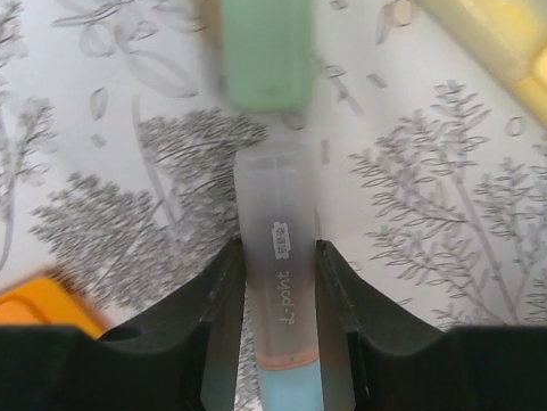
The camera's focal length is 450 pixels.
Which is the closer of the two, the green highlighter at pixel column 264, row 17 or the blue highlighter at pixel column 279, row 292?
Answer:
the green highlighter
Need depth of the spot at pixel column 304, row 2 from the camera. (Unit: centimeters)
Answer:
10.8 cm
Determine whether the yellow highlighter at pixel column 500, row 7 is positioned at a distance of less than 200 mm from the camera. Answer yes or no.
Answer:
yes
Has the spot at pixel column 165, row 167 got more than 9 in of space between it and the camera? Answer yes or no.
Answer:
no
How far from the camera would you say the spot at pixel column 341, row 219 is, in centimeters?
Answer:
15.3 cm
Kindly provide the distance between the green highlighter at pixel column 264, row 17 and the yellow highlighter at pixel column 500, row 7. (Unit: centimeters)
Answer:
6.3 cm
